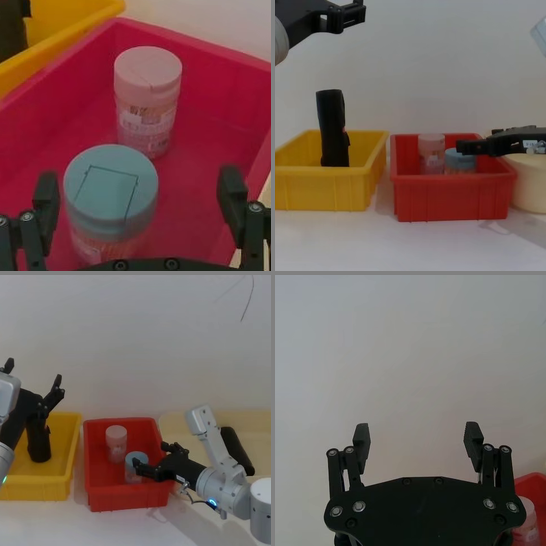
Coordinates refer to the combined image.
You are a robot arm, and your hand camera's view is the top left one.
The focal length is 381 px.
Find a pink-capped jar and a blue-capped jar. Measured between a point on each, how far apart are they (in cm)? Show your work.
Pink-capped jar: pixel (148, 100), depth ≈ 26.1 cm
Blue-capped jar: pixel (111, 201), depth ≈ 18.4 cm
Gap across the image ≈ 5.3 cm
Depth gap = 26.1 - 18.4 = 7.7 cm
Straight-line distance = sqrt(gap across the image^2 + depth gap^2) = sqrt(5.3^2 + 7.7^2) = 9.3 cm
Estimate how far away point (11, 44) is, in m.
0.362
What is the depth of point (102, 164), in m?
0.199
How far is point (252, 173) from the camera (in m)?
0.213
